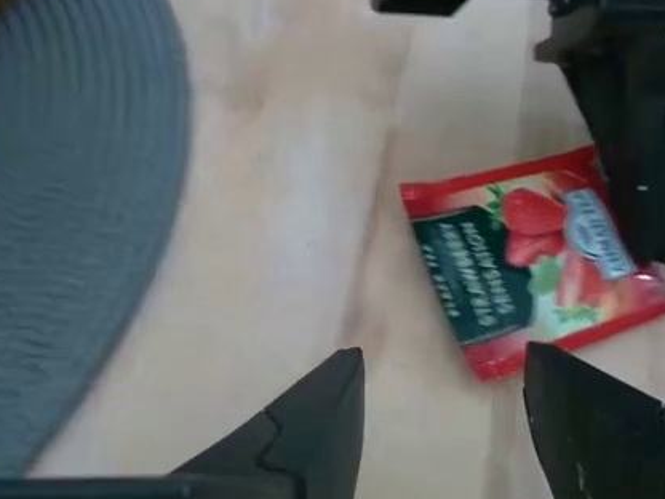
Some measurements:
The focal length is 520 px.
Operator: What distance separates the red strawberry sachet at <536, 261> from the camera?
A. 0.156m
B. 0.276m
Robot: A
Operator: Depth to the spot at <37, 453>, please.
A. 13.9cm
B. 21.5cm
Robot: A
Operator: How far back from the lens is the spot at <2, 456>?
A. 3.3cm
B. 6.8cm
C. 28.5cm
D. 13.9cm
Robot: D
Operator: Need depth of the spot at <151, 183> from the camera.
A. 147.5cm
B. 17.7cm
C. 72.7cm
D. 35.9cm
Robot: B
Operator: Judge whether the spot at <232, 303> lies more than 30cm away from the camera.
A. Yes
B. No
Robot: B
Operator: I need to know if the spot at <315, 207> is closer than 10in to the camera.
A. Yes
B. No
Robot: A
